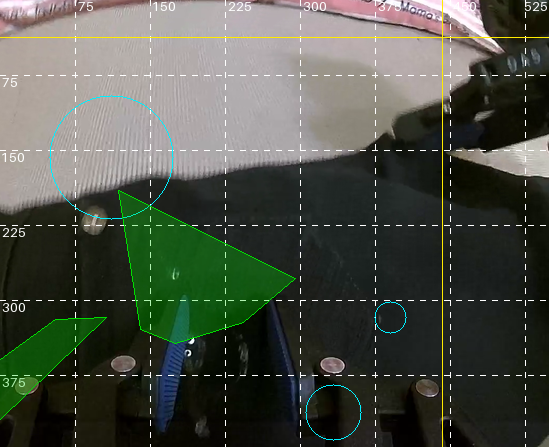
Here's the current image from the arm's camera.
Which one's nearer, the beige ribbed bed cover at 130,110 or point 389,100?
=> beige ribbed bed cover at 130,110
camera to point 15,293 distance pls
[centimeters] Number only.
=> 10.6
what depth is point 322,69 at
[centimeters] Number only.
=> 27.0
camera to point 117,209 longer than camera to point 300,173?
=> No.
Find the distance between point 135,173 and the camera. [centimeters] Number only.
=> 17.4
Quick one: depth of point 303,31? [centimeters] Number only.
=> 31.6
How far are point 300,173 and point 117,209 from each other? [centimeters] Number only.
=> 9.2
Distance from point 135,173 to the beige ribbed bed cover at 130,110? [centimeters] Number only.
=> 6.4
